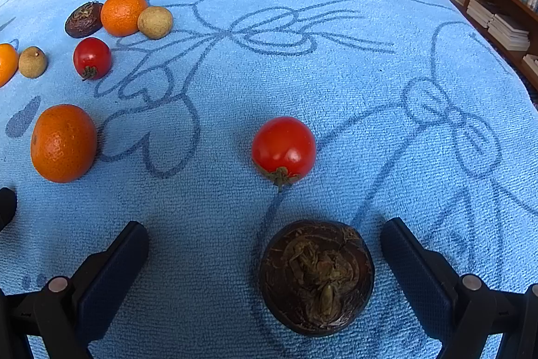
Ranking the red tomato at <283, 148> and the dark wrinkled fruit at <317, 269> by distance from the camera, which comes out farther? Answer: red tomato
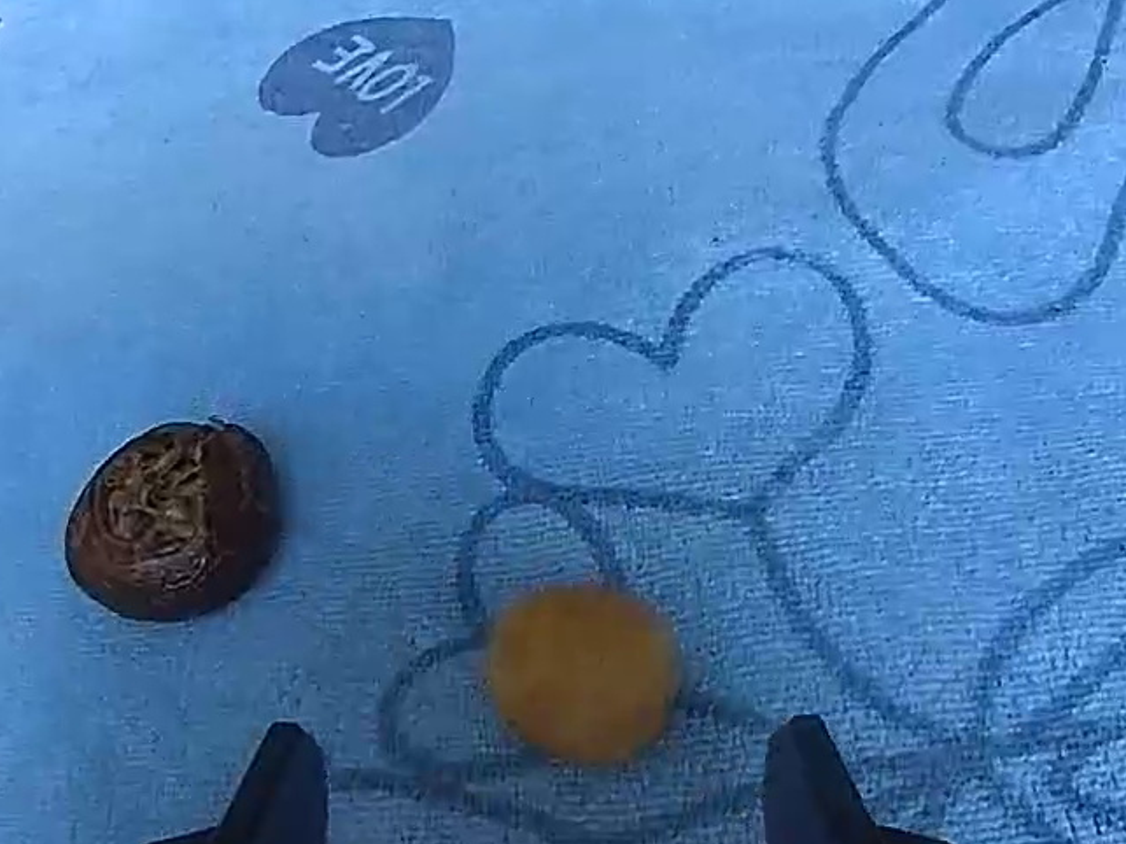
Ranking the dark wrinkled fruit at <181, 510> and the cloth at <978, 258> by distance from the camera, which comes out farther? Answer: cloth
